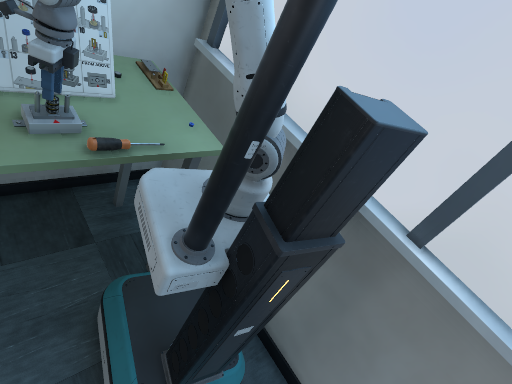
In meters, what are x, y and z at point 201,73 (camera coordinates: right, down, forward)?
(-0.264, -0.575, 1.488)

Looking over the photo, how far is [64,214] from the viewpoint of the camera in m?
1.497

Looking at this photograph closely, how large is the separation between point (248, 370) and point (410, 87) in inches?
49.30

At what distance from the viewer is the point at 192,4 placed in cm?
132.3

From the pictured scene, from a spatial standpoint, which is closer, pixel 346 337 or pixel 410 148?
pixel 410 148

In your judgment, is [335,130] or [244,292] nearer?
[335,130]

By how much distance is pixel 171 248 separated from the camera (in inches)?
23.53

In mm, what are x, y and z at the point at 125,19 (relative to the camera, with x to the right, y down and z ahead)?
(-516, -682, 1212)

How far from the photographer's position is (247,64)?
0.562 metres

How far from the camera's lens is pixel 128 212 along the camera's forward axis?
1666 millimetres

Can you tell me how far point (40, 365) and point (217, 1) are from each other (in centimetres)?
155.7

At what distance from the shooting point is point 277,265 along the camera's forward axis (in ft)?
1.766

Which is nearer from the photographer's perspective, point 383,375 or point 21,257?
point 383,375

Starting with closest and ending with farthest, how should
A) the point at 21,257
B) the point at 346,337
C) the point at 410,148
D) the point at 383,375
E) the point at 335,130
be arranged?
the point at 335,130 → the point at 410,148 → the point at 383,375 → the point at 346,337 → the point at 21,257

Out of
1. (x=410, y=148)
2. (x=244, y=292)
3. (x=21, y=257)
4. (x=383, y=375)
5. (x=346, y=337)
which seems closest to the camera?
(x=410, y=148)

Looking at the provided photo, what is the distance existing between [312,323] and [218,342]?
23.43 inches

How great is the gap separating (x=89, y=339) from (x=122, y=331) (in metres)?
0.287

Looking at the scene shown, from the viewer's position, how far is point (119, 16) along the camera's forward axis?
1.192m

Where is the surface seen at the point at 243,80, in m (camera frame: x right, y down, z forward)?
(-0.023, -0.209, 0.576)

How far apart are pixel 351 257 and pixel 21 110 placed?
102.7 centimetres

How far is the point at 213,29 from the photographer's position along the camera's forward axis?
4.266 feet

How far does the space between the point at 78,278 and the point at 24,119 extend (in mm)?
828

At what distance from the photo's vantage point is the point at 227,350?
817 millimetres
